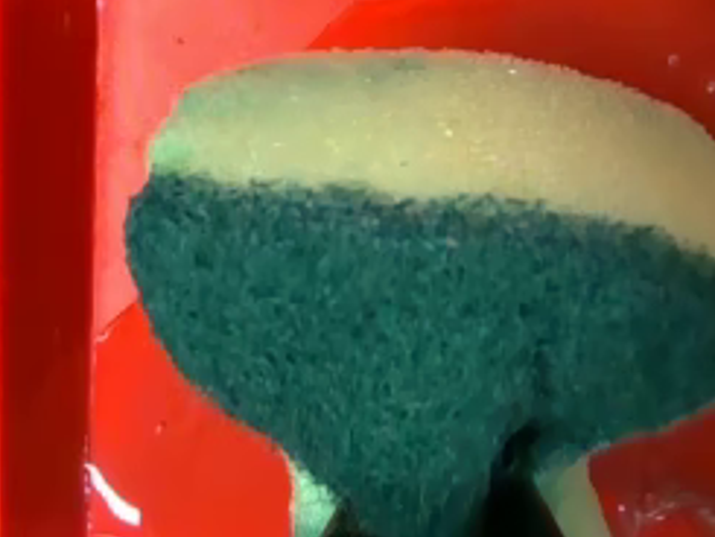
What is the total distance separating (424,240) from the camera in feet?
0.262

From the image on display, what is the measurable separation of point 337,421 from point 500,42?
0.081 metres

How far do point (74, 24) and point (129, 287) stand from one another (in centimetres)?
4.3

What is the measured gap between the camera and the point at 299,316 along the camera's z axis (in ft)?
0.270

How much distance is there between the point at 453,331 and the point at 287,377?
0.049 feet

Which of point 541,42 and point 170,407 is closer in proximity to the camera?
point 541,42

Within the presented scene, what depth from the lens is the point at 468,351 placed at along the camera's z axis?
0.080 meters

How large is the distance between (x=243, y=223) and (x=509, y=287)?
0.023 meters

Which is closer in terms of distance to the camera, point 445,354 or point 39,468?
point 445,354

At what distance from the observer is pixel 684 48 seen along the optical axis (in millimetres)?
143

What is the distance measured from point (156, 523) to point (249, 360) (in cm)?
9.9

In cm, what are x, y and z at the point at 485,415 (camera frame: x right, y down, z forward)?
(1.1, 1.2, 8.2)

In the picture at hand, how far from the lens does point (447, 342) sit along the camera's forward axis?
0.080 meters

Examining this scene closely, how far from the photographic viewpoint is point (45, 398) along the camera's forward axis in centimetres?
15.9

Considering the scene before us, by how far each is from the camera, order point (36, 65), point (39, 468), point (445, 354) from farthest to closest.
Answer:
point (39, 468), point (36, 65), point (445, 354)

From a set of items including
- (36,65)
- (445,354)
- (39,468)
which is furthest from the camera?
(39,468)

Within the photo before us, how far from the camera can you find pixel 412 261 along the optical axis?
80 mm

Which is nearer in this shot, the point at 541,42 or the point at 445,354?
the point at 445,354

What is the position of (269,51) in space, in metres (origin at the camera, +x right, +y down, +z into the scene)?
(-0.013, -0.034, 0.145)

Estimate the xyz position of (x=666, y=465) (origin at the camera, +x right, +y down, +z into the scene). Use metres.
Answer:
(0.055, 0.035, 0.167)

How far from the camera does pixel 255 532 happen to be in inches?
6.83

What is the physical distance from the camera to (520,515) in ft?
0.269
